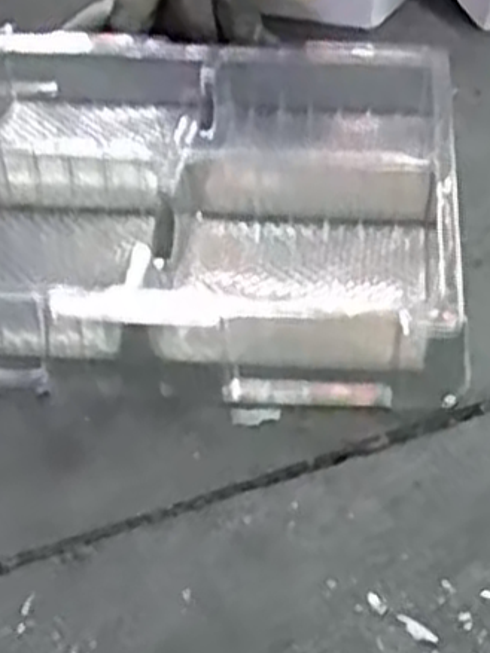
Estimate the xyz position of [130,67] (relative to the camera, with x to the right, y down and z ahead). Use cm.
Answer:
(-7.7, -17.6, 76.6)

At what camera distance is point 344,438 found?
48.7cm

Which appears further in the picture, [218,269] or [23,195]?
[23,195]

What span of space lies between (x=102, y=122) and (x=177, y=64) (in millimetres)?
79

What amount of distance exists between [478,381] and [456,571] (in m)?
0.11

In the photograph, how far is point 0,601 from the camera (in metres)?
0.42

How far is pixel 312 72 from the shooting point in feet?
2.45

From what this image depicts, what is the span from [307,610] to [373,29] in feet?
1.94

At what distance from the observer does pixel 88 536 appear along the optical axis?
44.6cm

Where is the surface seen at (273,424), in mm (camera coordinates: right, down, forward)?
(13, 45, 497)

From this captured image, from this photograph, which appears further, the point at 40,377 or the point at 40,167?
the point at 40,167

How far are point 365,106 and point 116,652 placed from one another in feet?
1.48

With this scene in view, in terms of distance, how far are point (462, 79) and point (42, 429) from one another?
0.43 m

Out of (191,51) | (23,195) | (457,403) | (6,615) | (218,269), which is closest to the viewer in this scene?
(6,615)

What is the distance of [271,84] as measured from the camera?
0.75m

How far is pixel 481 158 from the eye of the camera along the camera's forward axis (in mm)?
697

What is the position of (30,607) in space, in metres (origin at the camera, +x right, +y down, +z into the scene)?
(-0.082, 0.108, 0.417)

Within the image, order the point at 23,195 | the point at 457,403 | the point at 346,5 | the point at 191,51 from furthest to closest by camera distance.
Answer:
the point at 346,5, the point at 191,51, the point at 23,195, the point at 457,403

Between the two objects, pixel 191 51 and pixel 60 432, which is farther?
pixel 191 51

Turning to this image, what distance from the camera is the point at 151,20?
0.85 m

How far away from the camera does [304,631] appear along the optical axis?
15.90 inches

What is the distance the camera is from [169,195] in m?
0.60

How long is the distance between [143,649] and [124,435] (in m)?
0.12
